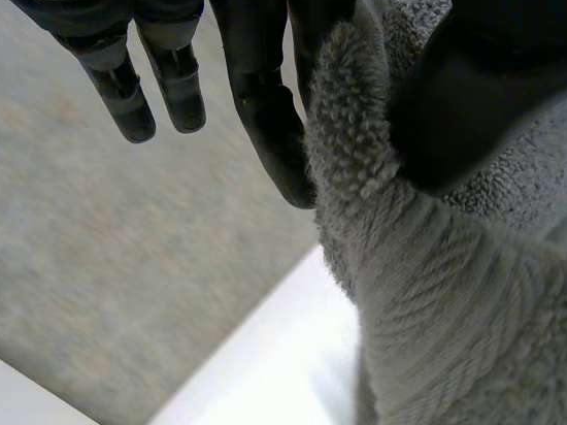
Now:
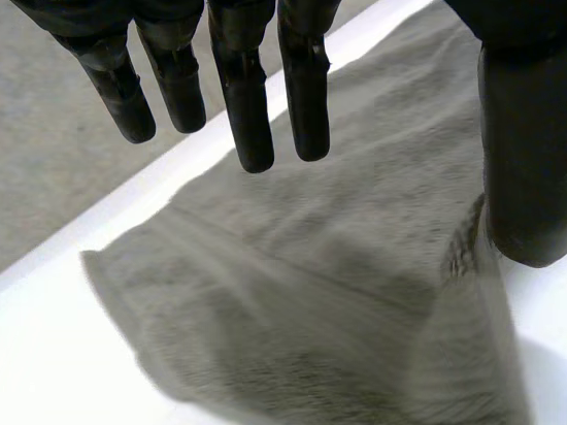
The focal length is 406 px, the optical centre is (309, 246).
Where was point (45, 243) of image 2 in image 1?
[222, 350]
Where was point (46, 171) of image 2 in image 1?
[216, 283]
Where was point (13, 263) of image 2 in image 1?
[196, 371]
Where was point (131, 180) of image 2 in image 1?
[289, 278]
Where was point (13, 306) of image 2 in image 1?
out of view
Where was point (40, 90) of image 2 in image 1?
[207, 212]
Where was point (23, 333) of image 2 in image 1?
out of view
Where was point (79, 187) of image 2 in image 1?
[244, 292]
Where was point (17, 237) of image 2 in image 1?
[197, 347]
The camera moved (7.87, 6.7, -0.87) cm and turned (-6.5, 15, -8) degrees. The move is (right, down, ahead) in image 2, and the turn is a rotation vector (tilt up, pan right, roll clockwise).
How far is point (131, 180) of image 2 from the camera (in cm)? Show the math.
In image 1: (289, 278)
Lens distortion: small
Without the rotation = (289, 278) rotated by (6.5, -15, 8) degrees = (178, 221)
Disparity in x = 178 - 131 = 47 px
Pixels from centre = 178 - 309 = -131 px
Depth = (focal length * move right - pixels from centre * move ahead) / disparity = (406 * 7.87 - (-131) * (-0.87)) / 47 = (3195.22 - 113.97) / 47 = 3081.25 / 47 = 65.6 cm
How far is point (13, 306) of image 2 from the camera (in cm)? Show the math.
In image 1: out of view, so can't triangulate
Depth ~ 44.5 cm
